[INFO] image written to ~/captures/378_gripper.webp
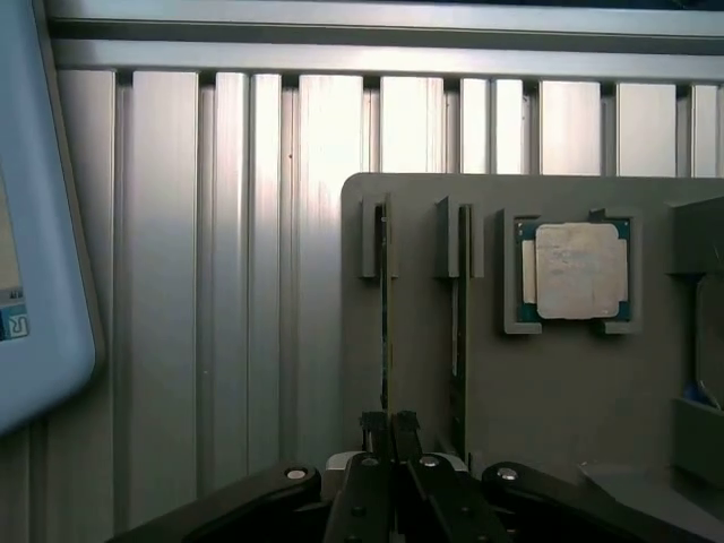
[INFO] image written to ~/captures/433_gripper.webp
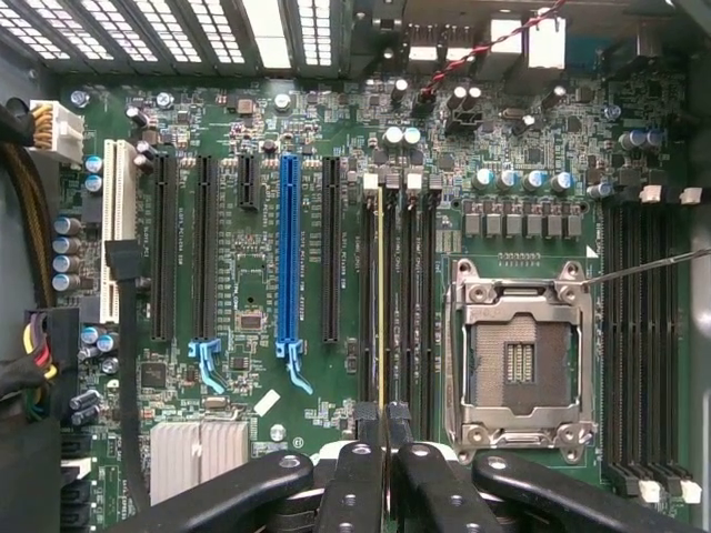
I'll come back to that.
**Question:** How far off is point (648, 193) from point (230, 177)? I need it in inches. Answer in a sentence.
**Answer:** The real-world distance between point (230, 177) and point (648, 193) is approximately 8.0 inches.

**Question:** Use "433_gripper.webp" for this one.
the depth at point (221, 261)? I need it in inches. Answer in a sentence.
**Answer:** The distance from the camera to point (221, 261) is 8.6 inches.

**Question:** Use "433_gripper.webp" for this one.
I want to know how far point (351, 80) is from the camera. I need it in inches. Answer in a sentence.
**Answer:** The estimated depth of point (351, 80) from the camera is 8.7 inches.

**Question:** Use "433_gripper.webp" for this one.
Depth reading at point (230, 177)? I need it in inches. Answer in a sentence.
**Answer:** Relative to the camera, point (230, 177) sits at a depth of 8.6 inches.

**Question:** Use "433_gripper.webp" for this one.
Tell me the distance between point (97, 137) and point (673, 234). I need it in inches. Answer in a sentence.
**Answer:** The direct distance between point (97, 137) and point (673, 234) works out to 11.7 inches.

